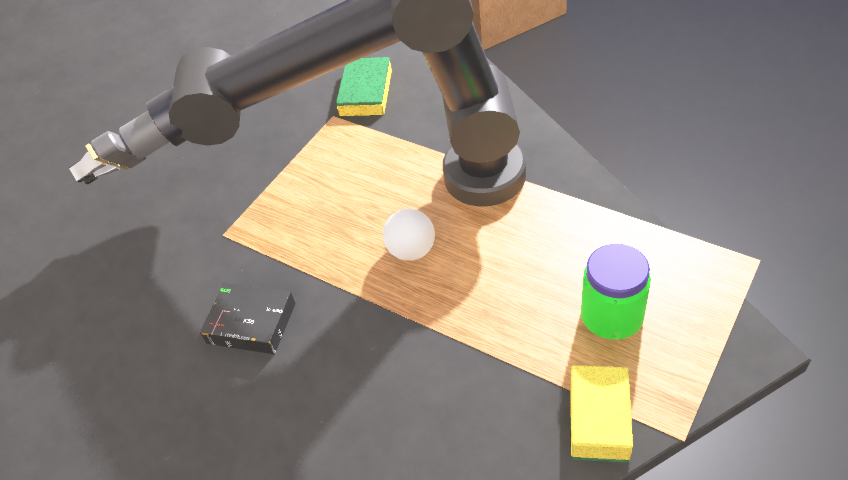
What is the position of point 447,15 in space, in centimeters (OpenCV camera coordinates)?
(2.5, -24.0, 84.0)

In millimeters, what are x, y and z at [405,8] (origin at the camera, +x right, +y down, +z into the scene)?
(-20, -245, 829)

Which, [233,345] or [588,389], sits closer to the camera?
[588,389]

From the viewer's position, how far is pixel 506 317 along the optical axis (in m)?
0.951

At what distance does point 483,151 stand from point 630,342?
11.70 inches

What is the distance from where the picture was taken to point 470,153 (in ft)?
3.276

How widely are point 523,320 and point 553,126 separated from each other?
345mm

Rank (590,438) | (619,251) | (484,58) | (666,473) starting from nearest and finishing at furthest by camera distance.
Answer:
(590,438) < (619,251) < (484,58) < (666,473)

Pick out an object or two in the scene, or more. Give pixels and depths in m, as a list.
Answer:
- jar (615,291): 0.842 m
- box (248,318): 0.961 m

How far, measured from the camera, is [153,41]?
1415mm

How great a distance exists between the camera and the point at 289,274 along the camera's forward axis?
40.70 inches

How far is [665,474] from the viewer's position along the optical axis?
1.533 m

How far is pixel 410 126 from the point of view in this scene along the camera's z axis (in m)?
1.191

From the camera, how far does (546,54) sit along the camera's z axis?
7.868ft

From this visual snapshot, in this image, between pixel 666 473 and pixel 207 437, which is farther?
pixel 666 473

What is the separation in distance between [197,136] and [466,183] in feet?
1.173

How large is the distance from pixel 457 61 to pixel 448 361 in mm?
349

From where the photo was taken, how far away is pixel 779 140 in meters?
2.061
